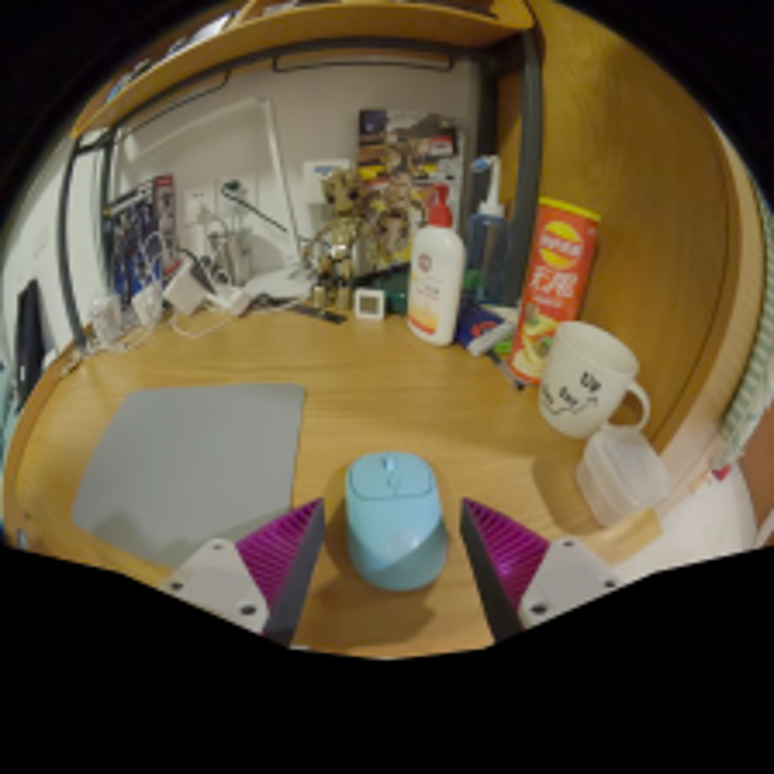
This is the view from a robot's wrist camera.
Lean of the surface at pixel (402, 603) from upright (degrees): 90 degrees
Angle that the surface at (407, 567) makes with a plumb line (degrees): 50 degrees
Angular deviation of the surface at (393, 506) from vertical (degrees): 79 degrees
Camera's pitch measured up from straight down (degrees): 51 degrees
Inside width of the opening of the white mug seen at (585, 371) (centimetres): 8.6 centimetres
